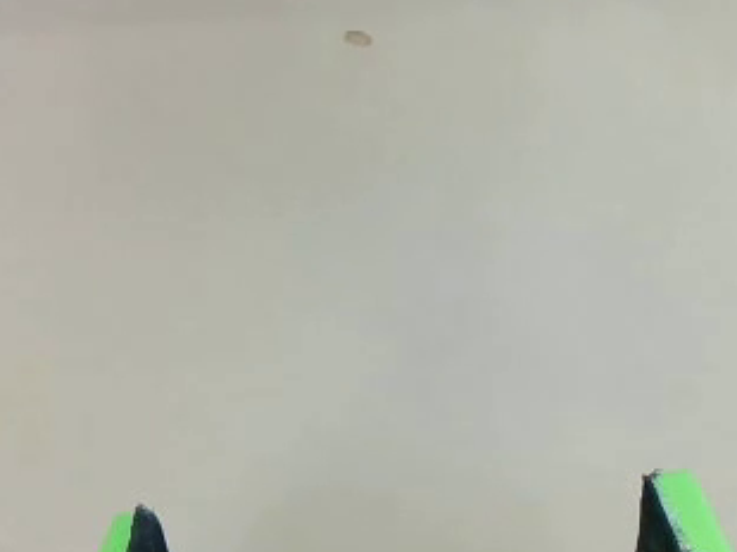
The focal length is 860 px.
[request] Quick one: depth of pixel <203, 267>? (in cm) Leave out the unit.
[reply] 46.4
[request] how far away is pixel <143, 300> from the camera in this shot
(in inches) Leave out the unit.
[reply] 18.1
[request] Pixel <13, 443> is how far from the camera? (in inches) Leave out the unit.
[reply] 17.5
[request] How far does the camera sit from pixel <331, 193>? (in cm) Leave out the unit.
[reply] 47.3
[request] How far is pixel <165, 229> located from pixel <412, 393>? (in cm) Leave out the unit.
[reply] 16.3
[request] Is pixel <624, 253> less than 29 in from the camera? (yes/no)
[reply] yes
